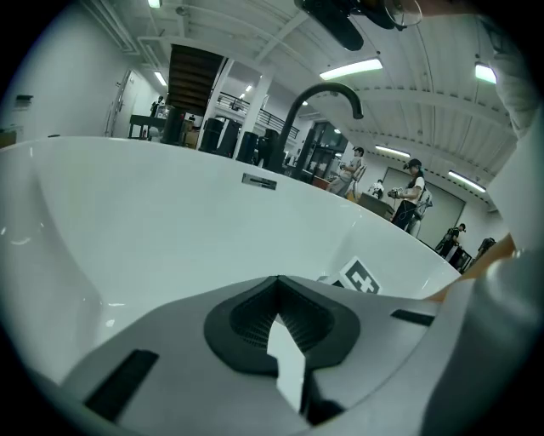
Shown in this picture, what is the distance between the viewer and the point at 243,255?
43.6 cm

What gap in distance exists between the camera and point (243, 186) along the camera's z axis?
0.346 m

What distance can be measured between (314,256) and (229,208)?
0.523 meters

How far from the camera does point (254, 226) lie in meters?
0.415

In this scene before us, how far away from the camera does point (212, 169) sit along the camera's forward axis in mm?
291

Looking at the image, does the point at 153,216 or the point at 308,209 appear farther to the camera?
the point at 308,209

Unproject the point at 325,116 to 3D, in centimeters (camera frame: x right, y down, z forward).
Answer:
(162.4, -309.2, 324.6)

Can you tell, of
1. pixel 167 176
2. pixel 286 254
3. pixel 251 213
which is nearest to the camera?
pixel 167 176

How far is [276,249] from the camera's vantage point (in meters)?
0.505

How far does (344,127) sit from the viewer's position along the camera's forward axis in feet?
11.232

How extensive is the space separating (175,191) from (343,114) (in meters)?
4.326

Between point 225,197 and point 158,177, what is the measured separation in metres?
0.171

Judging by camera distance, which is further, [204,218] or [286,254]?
[286,254]

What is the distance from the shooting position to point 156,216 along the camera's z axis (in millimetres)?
253

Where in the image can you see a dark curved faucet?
(320, 88)

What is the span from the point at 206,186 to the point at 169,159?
0.110 m

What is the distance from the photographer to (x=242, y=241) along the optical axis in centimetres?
41.3

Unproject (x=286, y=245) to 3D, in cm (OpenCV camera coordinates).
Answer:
(5.6, 12.3, 52.7)
